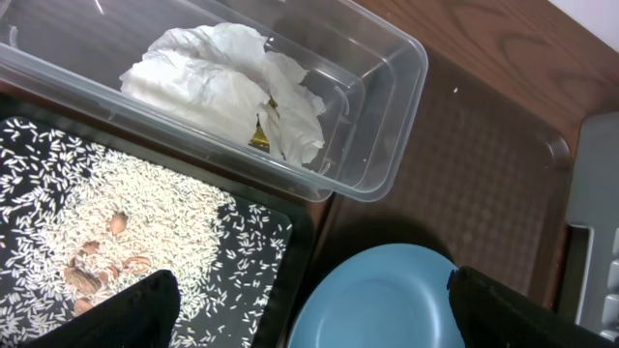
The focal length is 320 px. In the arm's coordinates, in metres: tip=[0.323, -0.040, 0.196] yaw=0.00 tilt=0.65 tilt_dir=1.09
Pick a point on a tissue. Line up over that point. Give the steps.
Tissue: at (207, 75)
Going straight down, the gripper lands at: (237, 233)
Gap right in the picture ≈ -0.032 m
Gap up in the picture ≈ 0.115 m
Picture right, in the arm's axes = (cos(yaw), sin(yaw)) = (cos(0.00), sin(0.00)) = (1.000, 0.000)
Picture up, in the arm's axes = (-sin(yaw), cos(yaw)) = (0.000, 1.000)
Move = gap right × picture right + gap up × picture up = -0.032 × (1.000, 0.000) + 0.115 × (0.000, 1.000) = (-0.032, 0.115) m
New position = tip + move = (0.323, -0.040) + (-0.032, 0.115) = (0.291, 0.075) m
Distance to move = √((-0.032)² + 0.115²) = 0.119 m
Already lined up (within 0.02 m)? 0.119 ≥ 0.02, so no
